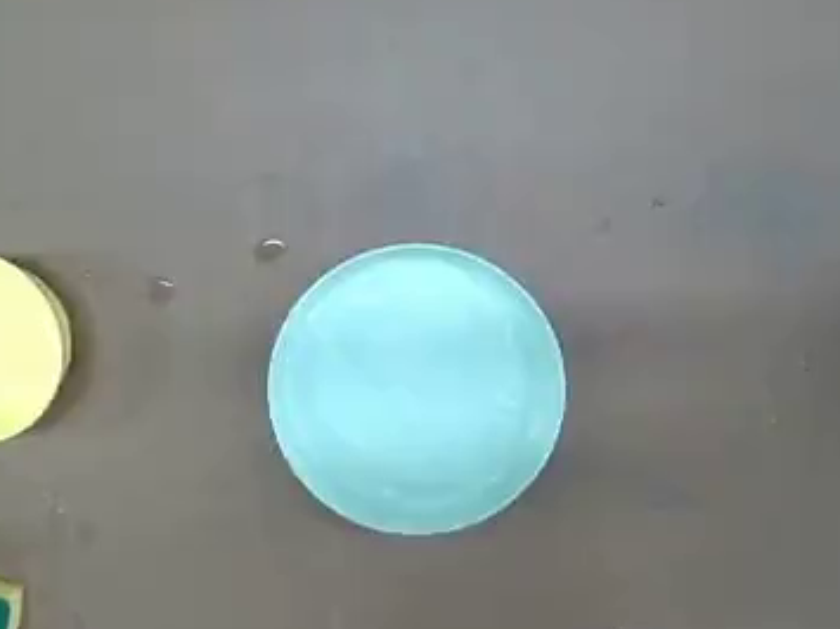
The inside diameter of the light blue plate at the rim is 17.2 cm.
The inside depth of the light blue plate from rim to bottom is 1.5 cm.
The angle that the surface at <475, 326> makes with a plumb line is 88 deg.
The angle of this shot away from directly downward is 7 deg.
